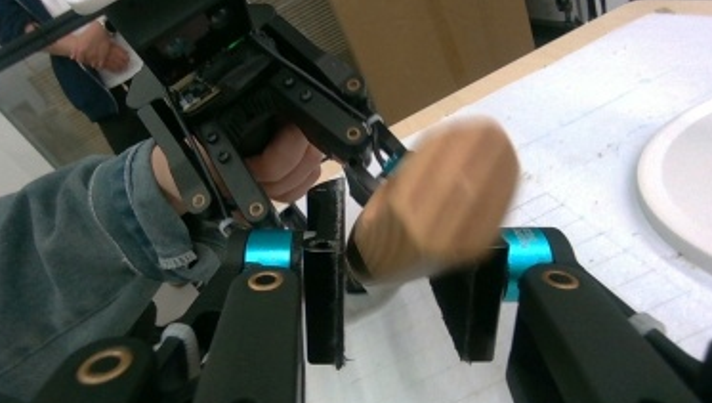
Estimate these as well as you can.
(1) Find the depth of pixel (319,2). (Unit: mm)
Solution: Maybe 2212 mm.
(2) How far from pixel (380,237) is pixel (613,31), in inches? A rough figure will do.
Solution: The distance is about 21 in.
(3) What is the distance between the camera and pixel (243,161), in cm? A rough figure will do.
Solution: The depth is 15 cm.
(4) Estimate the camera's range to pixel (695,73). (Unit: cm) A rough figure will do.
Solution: The camera is 35 cm from pixel (695,73).
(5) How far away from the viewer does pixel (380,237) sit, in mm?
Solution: Its depth is about 87 mm.
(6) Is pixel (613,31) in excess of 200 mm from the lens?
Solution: Yes.
